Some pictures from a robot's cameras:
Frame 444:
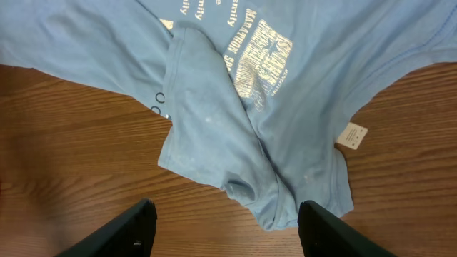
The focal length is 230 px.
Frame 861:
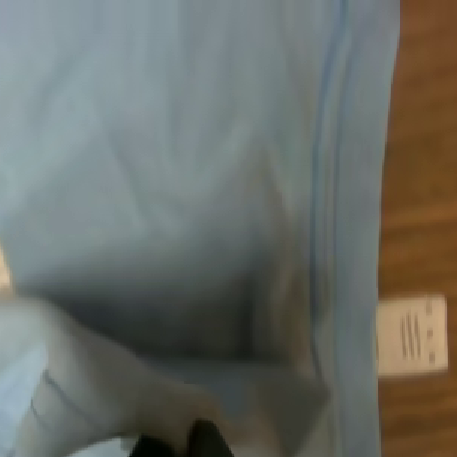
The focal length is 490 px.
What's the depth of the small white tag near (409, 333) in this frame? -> About 0.166 metres from the camera.
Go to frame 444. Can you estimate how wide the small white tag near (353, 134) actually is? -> My estimate is 0.022 metres.
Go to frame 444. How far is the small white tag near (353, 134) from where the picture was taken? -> It's roughly 0.253 metres from the lens.
